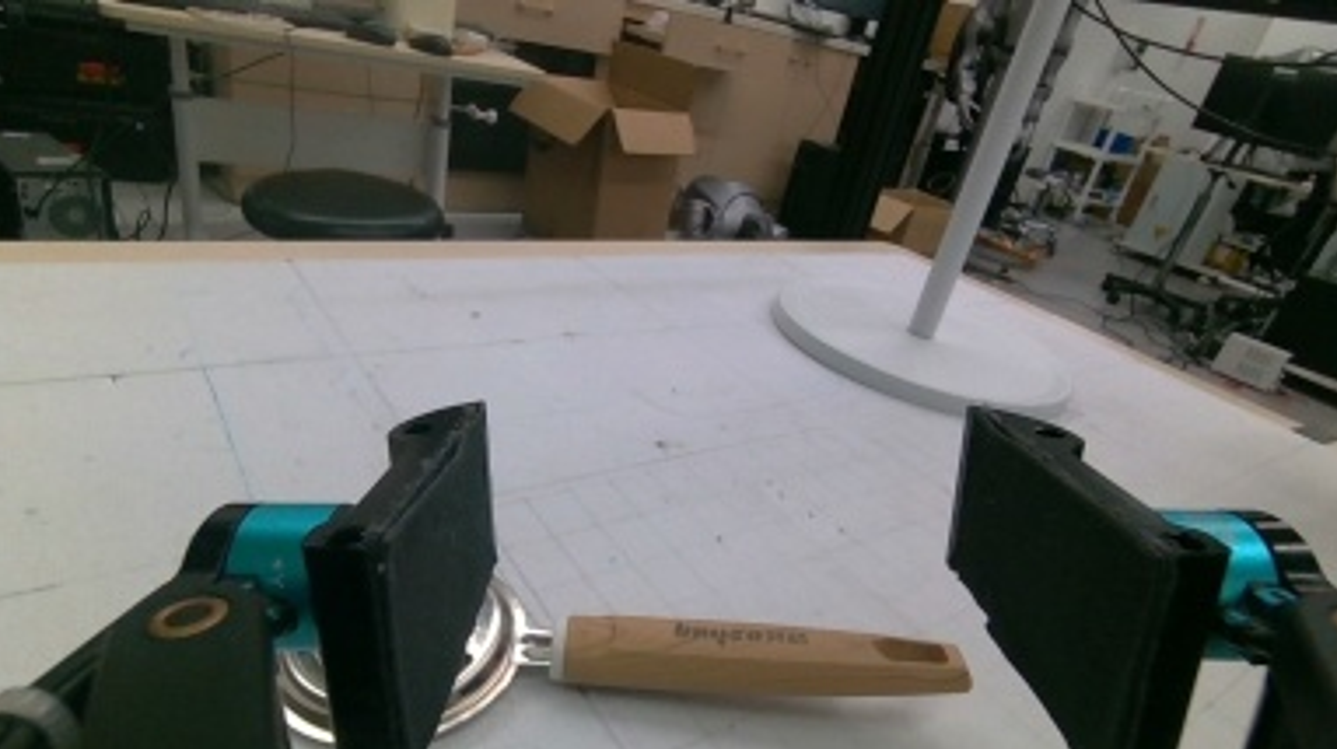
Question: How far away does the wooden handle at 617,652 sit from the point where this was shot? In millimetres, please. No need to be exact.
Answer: It's roughly 217 mm from the lens.

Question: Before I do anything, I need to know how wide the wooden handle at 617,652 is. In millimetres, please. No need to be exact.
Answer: Looks like 20 mm.

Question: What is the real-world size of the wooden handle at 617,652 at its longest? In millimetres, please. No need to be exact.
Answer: Probably 121 mm.

